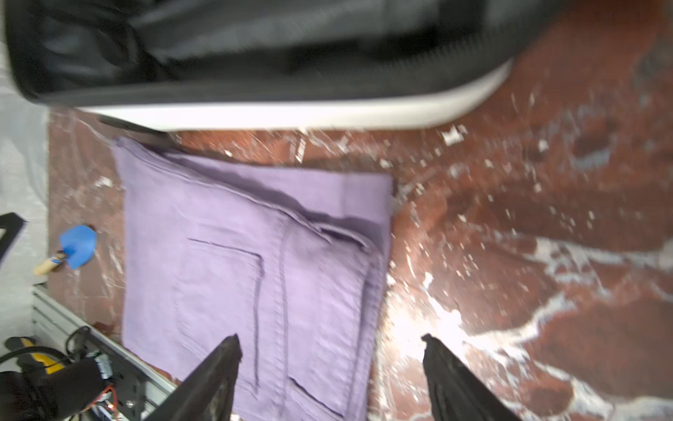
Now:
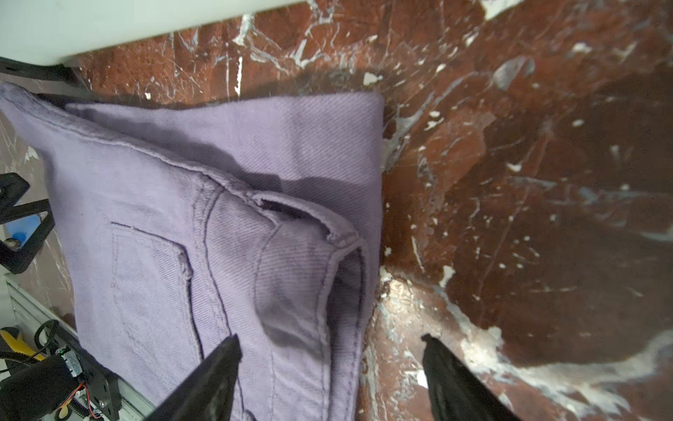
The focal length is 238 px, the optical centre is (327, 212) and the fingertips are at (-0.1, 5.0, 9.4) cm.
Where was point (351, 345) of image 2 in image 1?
[371, 321]
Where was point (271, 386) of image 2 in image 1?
[314, 351]
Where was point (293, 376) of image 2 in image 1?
[333, 339]
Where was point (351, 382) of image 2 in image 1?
[369, 346]
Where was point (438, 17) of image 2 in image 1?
[422, 138]
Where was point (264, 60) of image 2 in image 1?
[319, 144]
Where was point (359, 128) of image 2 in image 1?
[380, 192]
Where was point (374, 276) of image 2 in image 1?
[384, 278]
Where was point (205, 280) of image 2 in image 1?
[274, 277]
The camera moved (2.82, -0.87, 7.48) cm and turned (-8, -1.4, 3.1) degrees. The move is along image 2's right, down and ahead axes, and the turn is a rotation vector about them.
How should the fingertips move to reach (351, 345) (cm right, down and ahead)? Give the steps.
Same point in image 1: (371, 321)
Lens distortion: small
Corrected for the turn = (371, 321) rotated by (8, 1.4, -3.1) degrees = (379, 281)
Shift in y = 281 - 345 = -64 px
Pixels from centre = 281 - 212 = 69 px
Depth = (focal length × move down - pixels from centre × move ahead) / shift = (238 × (-0.87) - 69 × 7.48) / (-64) = (-207.06 - 516.12) / (-64) = -723.18 / (-64) = 11.3 cm
Right of the camera ≈ 1.1 cm
Down from the camera ≈ 5.9 cm
From the fingertips = (right, down, depth) - fingertips = (1.1, 5.9, 11.3) - (-0.1, 5.0, 9.4) = (1.2, 0.9, 1.9) cm
If I closed now, would that point be between the fingertips? maybe
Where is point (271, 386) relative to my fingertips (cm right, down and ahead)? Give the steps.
Same point in image 1: (314, 351)
Lens distortion: small
Corrected for the turn = (314, 351) rotated by (8, 1.4, -3.1) degrees = (327, 310)
Shift in y = 310 - 386 = -76 px
Pixels from centre = 310 - 212 = 98 px
Depth = (focal length × move down - pixels from centre × move ahead) / shift = (238 × (-0.87) - 98 × 7.48) / (-76) = (-207.06 - 733.04) / (-76) = -940.1 / (-76) = 12.4 cm
Right of the camera ≈ -2.9 cm
Down from the camera ≈ 8.5 cm
From the fingertips = (right, down, depth) - fingertips = (-2.9, 8.5, 12.4) - (-0.1, 5.0, 9.4) = (-2.8, 3.5, 3.0) cm
If I closed now, would that point be between the fingertips? no
